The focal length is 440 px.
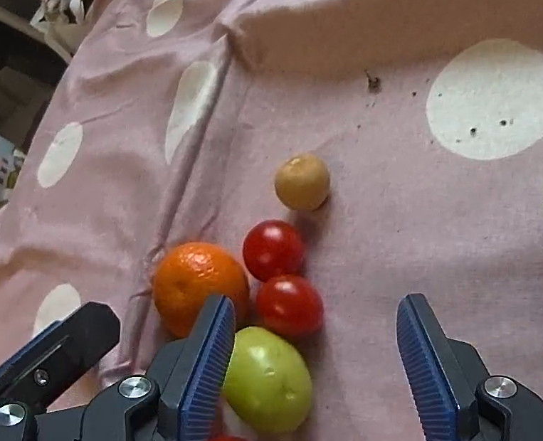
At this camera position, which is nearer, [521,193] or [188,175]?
[521,193]

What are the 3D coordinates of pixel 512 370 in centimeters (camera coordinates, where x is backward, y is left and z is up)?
(-13.7, -8.6, -5.7)

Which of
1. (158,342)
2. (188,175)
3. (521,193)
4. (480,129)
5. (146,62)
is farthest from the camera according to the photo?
(146,62)

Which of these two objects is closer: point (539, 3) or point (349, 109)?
point (539, 3)

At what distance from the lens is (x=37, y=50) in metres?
1.18

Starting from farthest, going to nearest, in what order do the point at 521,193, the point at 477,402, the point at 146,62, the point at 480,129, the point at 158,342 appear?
the point at 146,62 → the point at 158,342 → the point at 480,129 → the point at 521,193 → the point at 477,402

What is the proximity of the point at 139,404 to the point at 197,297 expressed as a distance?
10.9cm

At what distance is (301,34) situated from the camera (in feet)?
0.81

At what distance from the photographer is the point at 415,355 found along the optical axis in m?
0.10

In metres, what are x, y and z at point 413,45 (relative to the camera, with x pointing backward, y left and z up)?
(-0.218, -0.076, 0.096)

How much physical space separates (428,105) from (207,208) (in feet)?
0.42

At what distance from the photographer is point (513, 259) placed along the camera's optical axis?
15.3cm

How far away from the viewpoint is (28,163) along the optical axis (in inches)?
17.40

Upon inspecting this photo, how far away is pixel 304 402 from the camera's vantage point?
16.0cm

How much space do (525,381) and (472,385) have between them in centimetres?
7.7

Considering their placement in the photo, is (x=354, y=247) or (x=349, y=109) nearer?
(x=354, y=247)

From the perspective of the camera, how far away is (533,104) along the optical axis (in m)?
0.17

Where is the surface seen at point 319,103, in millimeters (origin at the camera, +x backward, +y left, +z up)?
(-245, -27, 67)

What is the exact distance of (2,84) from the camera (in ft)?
5.48

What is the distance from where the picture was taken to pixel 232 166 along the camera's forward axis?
25.2cm

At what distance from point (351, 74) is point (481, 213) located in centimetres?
11.6

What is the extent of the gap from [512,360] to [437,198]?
0.08 m

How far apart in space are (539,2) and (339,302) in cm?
18.0
